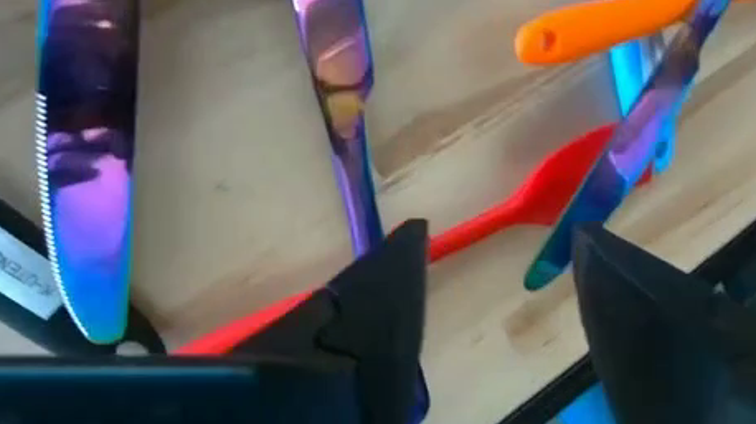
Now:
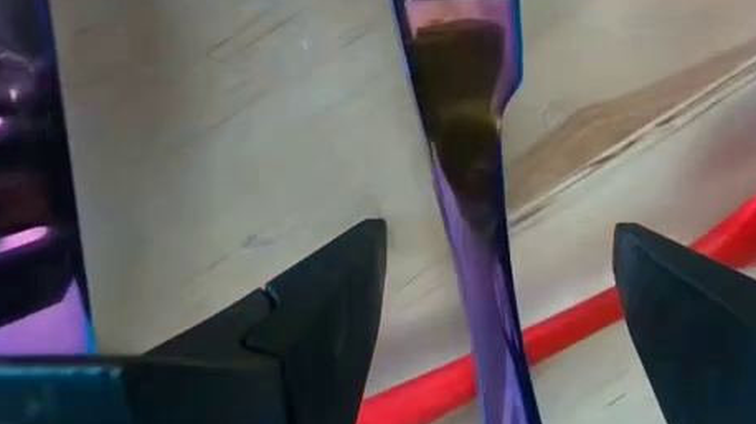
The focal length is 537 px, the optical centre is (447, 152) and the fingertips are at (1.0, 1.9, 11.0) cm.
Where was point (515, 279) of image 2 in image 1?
[382, 217]
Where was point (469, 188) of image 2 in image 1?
[346, 152]
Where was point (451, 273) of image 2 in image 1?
[343, 212]
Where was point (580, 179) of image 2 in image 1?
[426, 160]
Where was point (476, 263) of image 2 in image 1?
[358, 201]
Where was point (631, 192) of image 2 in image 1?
[460, 169]
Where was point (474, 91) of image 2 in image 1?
[349, 93]
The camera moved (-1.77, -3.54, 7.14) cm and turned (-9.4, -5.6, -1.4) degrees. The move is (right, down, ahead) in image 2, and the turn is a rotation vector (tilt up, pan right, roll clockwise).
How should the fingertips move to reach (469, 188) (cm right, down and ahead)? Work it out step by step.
Match in image 1: (346, 152)
Lens distortion: small
Without the rotation = (346, 152) rotated by (9.4, 5.6, 1.4) degrees = (400, 62)
Parallax in y = 62 - 188 = -126 px
Pixels from centre = 62 - 152 = -90 px
Depth = (focal length * move down - pixels from centre * move ahead) / parallax = (537 * (-3.54) - (-90) * 7.14) / (-126) = (-1900.98 - (-642.6)) / (-126) = -1258.38 / (-126) = 10.0 cm
Right of the camera = (x - centre x) * depth / focal length = (469 - 447) * 10.0 / 537 = 0.4 cm
Down from the camera = (y - centre y) * depth / focal length = (188 - 152) * 10.0 / 537 = 0.7 cm
From the fingertips = (right, down, depth) - fingertips = (0.4, 0.7, 10.0) - (1.0, 1.9, 11.0) = (-0.6, -1.2, -1.0) cm
Would closing now pinch that exact spot? maybe
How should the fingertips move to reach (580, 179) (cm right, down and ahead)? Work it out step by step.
Match in image 1: (426, 160)
Lens distortion: small
Without the rotation = (426, 160) rotated by (9.4, 5.6, 1.4) degrees = (480, 71)
Parallax in y = 71 - 179 = -108 px
Pixels from centre = 71 - 152 = -81 px
Depth = (focal length * move down - pixels from centre * move ahead) / parallax = (537 * (-3.54) - (-81) * 7.14) / (-108) = (-1900.98 - (-578.34)) / (-108) = -1322.64 / (-108) = 12.2 cm
Right of the camera = (x - centre x) * depth / focal length = (580 - 447) * 12.2 / 537 = 3.0 cm
Down from the camera = (y - centre y) * depth / focal length = (179 - 152) * 12.2 / 537 = 0.6 cm
From the fingertips = (right, down, depth) - fingertips = (3.0, 0.6, 12.2) - (1.0, 1.9, 11.0) = (2.0, -1.3, 1.2) cm
Would closing now pinch that exact spot? no
